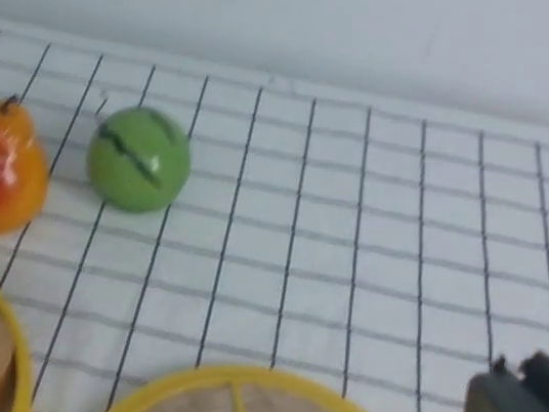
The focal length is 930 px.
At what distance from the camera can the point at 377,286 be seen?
692 millimetres

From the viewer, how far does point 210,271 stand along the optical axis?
676mm

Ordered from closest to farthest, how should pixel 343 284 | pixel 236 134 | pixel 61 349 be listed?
1. pixel 61 349
2. pixel 343 284
3. pixel 236 134

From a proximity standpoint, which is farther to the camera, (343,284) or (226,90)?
(226,90)

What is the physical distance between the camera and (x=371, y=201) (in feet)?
2.49

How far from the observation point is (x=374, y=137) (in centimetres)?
81.9

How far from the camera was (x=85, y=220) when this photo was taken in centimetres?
69.1

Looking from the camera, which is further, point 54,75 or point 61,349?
point 54,75

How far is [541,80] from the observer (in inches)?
33.76

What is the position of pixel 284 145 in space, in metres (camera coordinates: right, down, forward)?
(0.008, -0.052, 0.793)

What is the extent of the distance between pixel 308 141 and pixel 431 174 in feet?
0.34

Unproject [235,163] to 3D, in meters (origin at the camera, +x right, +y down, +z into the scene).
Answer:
(-0.032, -0.035, 0.766)

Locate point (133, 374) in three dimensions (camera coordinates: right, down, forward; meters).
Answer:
(-0.091, 0.110, 0.599)

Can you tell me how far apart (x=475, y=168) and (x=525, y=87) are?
0.351ft

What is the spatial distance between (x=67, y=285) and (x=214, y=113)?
0.23 meters

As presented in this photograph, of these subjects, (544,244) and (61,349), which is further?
(544,244)

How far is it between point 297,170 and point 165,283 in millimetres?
170

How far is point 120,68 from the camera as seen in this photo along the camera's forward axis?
0.84m

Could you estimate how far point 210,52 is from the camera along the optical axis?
88.3 centimetres

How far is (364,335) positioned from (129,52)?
1.190ft

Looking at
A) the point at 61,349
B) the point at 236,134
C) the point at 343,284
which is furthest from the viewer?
the point at 236,134

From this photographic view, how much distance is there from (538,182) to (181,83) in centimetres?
31.4

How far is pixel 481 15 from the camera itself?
0.82m
